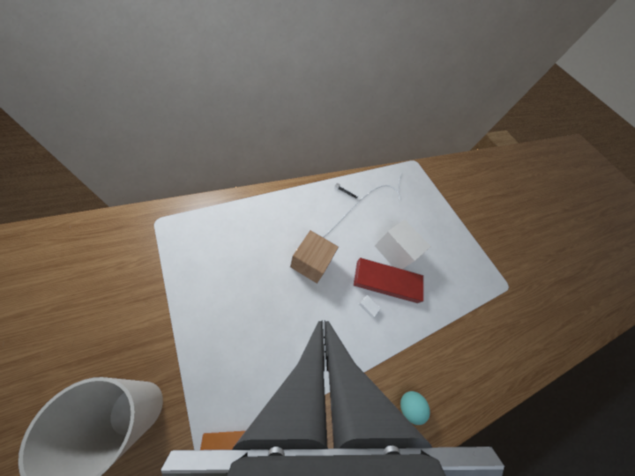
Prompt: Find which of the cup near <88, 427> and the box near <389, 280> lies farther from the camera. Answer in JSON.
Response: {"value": "box"}

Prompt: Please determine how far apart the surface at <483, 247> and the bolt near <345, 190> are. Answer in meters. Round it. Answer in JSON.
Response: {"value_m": 0.37}

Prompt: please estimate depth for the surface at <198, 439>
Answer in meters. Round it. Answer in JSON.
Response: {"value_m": 0.32}

